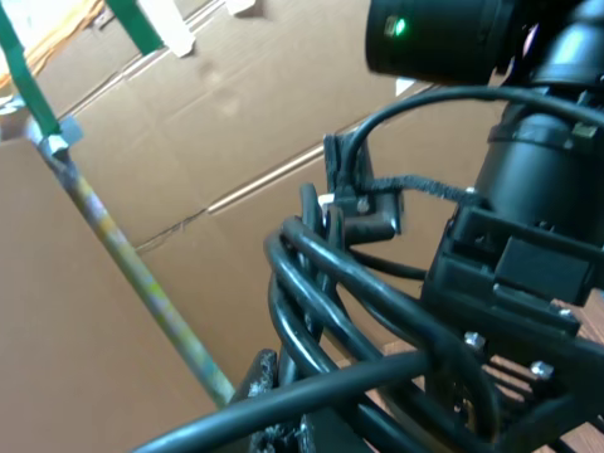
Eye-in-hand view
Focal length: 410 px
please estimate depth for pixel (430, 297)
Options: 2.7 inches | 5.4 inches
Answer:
5.4 inches
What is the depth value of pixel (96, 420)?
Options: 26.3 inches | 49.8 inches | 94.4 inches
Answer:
26.3 inches
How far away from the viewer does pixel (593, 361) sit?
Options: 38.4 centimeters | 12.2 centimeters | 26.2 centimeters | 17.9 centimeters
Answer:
12.2 centimeters
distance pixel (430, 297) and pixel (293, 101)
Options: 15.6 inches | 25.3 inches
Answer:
25.3 inches
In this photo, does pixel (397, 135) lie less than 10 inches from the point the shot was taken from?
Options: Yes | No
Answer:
No
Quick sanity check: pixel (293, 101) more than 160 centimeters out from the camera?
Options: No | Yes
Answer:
No
